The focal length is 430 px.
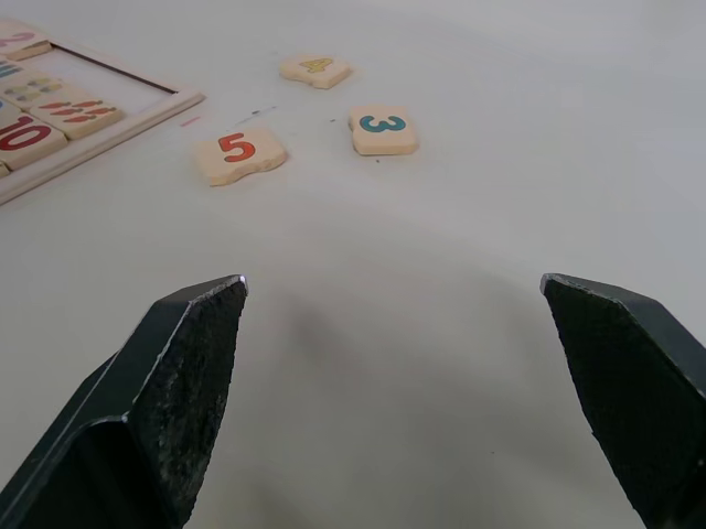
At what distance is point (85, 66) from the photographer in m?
0.243

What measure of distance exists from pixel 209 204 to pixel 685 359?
0.491ft

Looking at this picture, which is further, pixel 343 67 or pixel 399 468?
pixel 343 67

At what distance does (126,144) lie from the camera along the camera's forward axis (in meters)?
0.189

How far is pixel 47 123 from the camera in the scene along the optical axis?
19.3 centimetres

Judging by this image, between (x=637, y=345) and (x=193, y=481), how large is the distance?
0.244 feet

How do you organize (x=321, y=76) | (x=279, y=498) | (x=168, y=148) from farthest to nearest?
(x=321, y=76), (x=168, y=148), (x=279, y=498)

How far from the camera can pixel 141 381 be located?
5.8 cm

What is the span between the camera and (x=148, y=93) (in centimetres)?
22.2

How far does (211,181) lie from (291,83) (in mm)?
93

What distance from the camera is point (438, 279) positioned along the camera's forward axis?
13.6 centimetres

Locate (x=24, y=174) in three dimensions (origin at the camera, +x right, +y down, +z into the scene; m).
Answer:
(-0.130, -0.035, 0.169)

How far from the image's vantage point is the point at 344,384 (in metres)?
0.112

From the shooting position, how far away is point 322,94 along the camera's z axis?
223 mm

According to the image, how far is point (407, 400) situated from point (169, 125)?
16.9 cm

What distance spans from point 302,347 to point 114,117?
15.9 centimetres

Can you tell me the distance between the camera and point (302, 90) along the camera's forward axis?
0.742 ft

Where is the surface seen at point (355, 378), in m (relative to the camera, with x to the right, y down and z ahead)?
(0.001, 0.030, 0.113)

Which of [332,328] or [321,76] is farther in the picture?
[321,76]

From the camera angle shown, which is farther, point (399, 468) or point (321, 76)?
point (321, 76)

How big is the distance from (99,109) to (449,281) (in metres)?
0.182

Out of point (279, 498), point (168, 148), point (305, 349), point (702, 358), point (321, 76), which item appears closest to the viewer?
point (702, 358)

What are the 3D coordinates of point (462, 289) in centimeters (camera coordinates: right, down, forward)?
(3.4, 0.8, 13.2)
